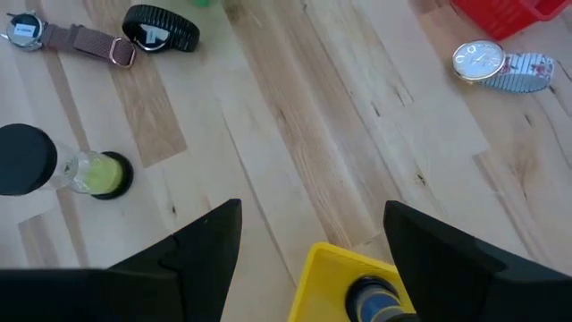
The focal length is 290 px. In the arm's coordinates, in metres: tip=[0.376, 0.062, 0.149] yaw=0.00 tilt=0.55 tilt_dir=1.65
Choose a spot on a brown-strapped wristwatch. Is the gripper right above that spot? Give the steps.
Brown-strapped wristwatch: at (32, 34)
Where the gripper would land: (306, 214)
Gap right in the image ≈ -0.279 m
Gap up in the image ≈ 0.179 m
Image right, in the arm's axes = (cos(yaw), sin(yaw)) = (cos(0.00), sin(0.00)) = (1.000, 0.000)
Image up, in the arm's axes = (-sin(yaw), cos(yaw)) = (0.000, 1.000)
Move = gap right × image right + gap up × image up = -0.279 × (1.000, 0.000) + 0.179 × (0.000, 1.000) = (-0.279, 0.179) m
New position = tip + move = (0.376, 0.062) + (-0.279, 0.179) = (0.097, 0.241) m
Distance to move = √((-0.279)² + 0.179²) = 0.331 m
Lined up (within 0.02 m)? 0.331 ≥ 0.02, so no
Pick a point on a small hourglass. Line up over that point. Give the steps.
Small hourglass: at (42, 165)
Where the gripper would land: (306, 214)
Gap right in the image ≈ -0.168 m
Gap up in the image ≈ 0.029 m
Image right, in the arm's axes = (cos(yaw), sin(yaw)) = (cos(0.00), sin(0.00)) = (1.000, 0.000)
Image up, in the arm's axes = (-sin(yaw), cos(yaw)) = (0.000, 1.000)
Move = gap right × image right + gap up × image up = -0.168 × (1.000, 0.000) + 0.029 × (0.000, 1.000) = (-0.168, 0.029) m
New position = tip + move = (0.376, 0.062) + (-0.168, 0.029) = (0.208, 0.091) m
Distance to move = √((-0.168)² + 0.029²) = 0.170 m
Lined up already (within 0.02 m)? 0.170 ≥ 0.02, so no
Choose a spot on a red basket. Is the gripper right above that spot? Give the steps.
Red basket: at (503, 17)
Where the gripper would land: (306, 214)
Gap right in the image ≈ 0.178 m
Gap up in the image ≈ 0.173 m
Image right, in the arm's axes = (cos(yaw), sin(yaw)) = (cos(0.00), sin(0.00)) = (1.000, 0.000)
Image up, in the arm's axes = (-sin(yaw), cos(yaw)) = (0.000, 1.000)
Move = gap right × image right + gap up × image up = 0.178 × (1.000, 0.000) + 0.173 × (0.000, 1.000) = (0.178, 0.173) m
New position = tip + move = (0.376, 0.062) + (0.178, 0.173) = (0.554, 0.235) m
Distance to move = √(0.178² + 0.173²) = 0.248 m
Lined up (within 0.02 m)? 0.248 ≥ 0.02, so no
